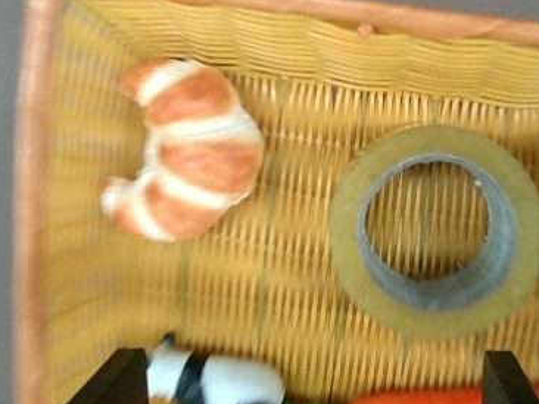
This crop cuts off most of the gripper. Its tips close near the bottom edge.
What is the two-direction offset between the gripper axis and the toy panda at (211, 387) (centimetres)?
6.9 left, 7.4 down
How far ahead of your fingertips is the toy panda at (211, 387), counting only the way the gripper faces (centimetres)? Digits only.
15.1
